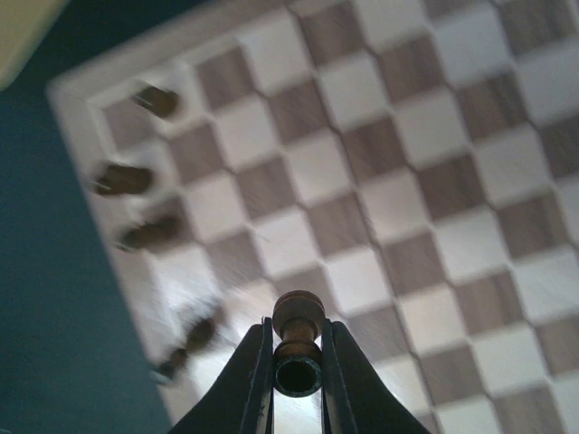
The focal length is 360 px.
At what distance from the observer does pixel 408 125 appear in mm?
172

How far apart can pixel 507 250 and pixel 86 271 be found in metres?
0.247

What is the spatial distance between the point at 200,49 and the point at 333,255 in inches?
5.02

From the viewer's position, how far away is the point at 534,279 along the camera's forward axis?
0.558 ft

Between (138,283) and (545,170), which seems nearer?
(545,170)

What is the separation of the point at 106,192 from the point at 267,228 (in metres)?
0.079

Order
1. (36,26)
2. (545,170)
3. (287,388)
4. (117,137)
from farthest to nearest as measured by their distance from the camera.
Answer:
(36,26), (117,137), (545,170), (287,388)

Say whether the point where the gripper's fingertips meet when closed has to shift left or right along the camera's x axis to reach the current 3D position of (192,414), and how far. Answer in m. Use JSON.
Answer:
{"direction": "left", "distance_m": 0.017}

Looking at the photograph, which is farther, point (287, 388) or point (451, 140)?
point (451, 140)

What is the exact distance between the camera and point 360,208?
7.03 inches

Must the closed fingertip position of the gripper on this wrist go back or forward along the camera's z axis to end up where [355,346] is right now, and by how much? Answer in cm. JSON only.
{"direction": "back", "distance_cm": 2.0}

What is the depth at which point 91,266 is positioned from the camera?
0.229m

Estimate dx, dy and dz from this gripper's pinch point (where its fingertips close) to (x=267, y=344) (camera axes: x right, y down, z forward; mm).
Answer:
(-7, -6, -19)

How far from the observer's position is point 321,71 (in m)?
0.176

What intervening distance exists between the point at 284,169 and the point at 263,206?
22 mm

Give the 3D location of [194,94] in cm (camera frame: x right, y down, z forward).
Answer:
(-4.8, -6.5, 18.6)

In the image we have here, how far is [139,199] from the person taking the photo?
0.196 m

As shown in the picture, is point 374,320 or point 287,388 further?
point 374,320

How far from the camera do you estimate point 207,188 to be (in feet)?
0.621

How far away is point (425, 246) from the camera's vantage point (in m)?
0.176

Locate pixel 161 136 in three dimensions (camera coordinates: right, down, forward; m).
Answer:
(-0.067, -0.044, 0.190)

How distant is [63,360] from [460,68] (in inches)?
11.68

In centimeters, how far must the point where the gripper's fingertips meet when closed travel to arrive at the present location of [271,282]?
9.4

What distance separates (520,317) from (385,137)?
0.111 m

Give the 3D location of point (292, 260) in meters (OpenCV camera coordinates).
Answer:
(0.004, 0.022, 0.186)

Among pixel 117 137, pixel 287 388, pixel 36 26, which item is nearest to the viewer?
pixel 287 388

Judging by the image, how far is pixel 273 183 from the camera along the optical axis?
0.184m
